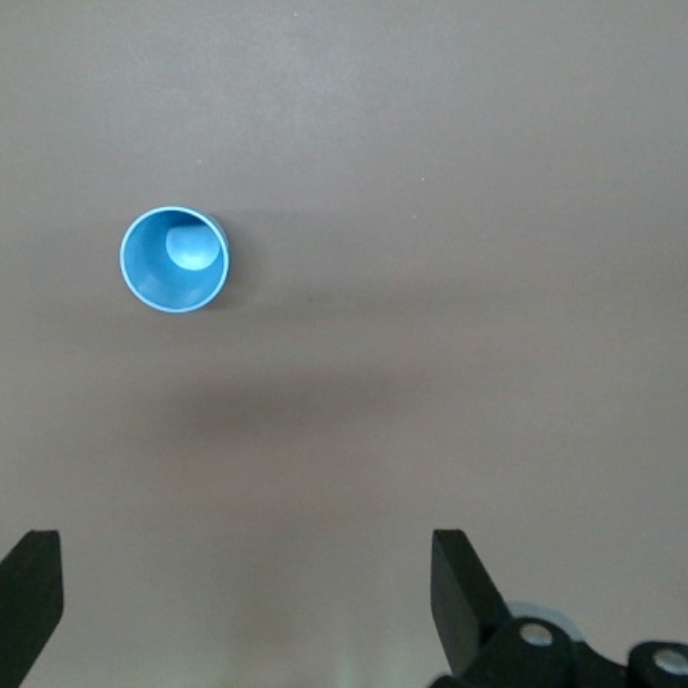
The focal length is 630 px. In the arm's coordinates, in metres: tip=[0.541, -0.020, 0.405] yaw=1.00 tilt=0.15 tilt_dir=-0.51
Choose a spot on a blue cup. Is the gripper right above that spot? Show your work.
Blue cup: pixel (174, 261)
Where the gripper would land: (272, 266)
Gap right in the image ≈ -0.087 m
Gap up in the image ≈ 0.007 m
Image right, in the arm's axes = (cos(yaw), sin(yaw)) = (cos(1.00), sin(1.00)) = (0.540, 0.841)
Image up, in the arm's axes = (-sin(yaw), cos(yaw)) = (-0.841, 0.540)
Move = gap right × image right + gap up × image up = -0.087 × (0.540, 0.841) + 0.007 × (-0.841, 0.540) = (-0.053, -0.069) m
Goal = tip + move = (0.541, -0.020) + (-0.053, -0.069) = (0.488, -0.089) m
Distance to move = √((-0.053)² + (-0.069)²) = 0.087 m
Lined up (within 0.02 m)? 0.087 ≥ 0.02, so no
